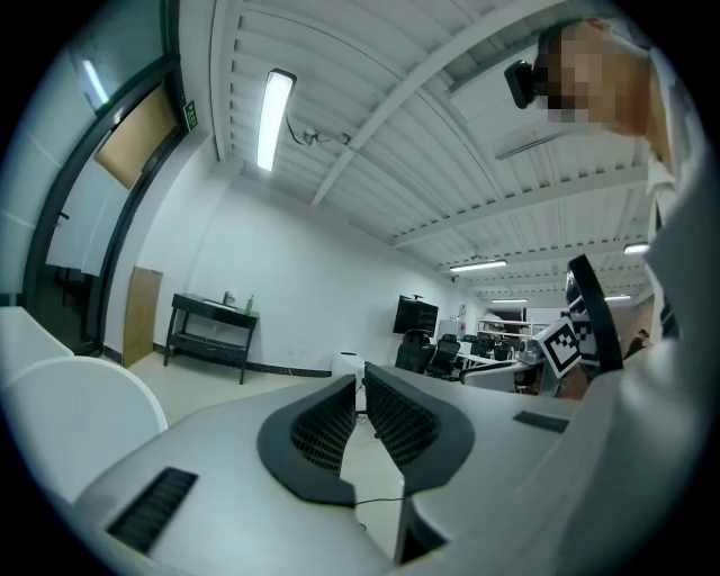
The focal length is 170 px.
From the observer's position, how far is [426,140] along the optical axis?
1306 millimetres

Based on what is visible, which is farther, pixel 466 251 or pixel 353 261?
pixel 466 251

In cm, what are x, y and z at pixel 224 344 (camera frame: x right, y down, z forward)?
(-171.3, 72.5, 171.2)

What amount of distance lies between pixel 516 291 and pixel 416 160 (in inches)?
212.24

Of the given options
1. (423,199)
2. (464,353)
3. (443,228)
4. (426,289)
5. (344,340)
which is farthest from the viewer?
(426,289)

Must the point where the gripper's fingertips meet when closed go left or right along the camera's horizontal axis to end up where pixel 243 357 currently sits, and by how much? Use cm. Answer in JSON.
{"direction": "left", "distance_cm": 135.4}

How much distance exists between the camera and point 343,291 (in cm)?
282.8

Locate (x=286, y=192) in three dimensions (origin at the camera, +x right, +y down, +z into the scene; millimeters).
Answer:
(-1195, -1480, 2346)

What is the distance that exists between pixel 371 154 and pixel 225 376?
3.12 m

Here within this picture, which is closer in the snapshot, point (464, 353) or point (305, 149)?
point (305, 149)

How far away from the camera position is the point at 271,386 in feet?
5.93

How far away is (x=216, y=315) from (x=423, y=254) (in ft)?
13.25

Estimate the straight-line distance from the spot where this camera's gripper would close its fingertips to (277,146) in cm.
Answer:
202.6

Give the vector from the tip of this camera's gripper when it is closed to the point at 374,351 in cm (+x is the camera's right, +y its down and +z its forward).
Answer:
(21.7, 118.7, 300.1)

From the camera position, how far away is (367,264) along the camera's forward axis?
310.1cm

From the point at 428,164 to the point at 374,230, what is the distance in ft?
5.60

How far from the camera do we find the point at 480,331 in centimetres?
510.2

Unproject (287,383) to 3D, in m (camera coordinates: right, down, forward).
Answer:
(-1.026, 1.326, 2.037)

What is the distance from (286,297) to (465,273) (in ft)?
15.15

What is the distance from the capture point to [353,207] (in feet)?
8.93

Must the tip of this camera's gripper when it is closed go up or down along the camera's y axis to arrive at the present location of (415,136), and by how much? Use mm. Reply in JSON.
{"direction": "up", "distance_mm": 1528}

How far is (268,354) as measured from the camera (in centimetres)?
215.8

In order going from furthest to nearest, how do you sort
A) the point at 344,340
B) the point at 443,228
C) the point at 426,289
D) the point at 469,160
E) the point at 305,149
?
the point at 426,289
the point at 344,340
the point at 443,228
the point at 305,149
the point at 469,160

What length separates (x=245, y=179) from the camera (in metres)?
2.01

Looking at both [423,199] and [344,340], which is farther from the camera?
[344,340]

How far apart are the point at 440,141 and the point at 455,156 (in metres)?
0.24

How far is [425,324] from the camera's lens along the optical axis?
10.910ft
